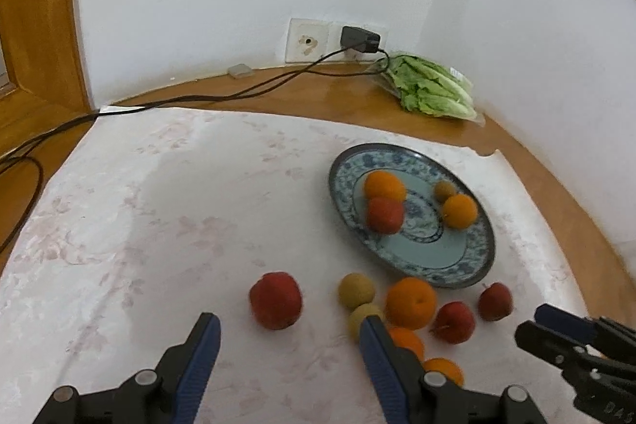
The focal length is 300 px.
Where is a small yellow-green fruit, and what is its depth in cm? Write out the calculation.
Position in the image: (355, 289)
Opposite edges: (338, 297), (372, 282)
Apparent size = √((372 − 338)² + (297 − 282)²) = 37 px
Real size ≈ 2.4 cm
Depth = focal length × real size ÷ apparent size = 300 × 2.4 ÷ 37 = 19.5 cm
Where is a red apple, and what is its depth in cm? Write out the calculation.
Position in the image: (274, 298)
Opposite edges: (269, 272), (283, 328)
Apparent size = √((283 − 269)² + (328 − 272)²) = 58 px
Real size ≈ 3.3 cm
Depth = focal length × real size ÷ apparent size = 300 × 3.3 ÷ 58 = 17.1 cm
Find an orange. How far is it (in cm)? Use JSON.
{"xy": [411, 300], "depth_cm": 17.4}
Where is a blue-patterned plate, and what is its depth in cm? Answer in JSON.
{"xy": [433, 252], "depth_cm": 23.6}
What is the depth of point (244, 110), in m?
0.349
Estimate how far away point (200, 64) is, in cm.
38.0
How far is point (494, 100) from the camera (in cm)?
51.1
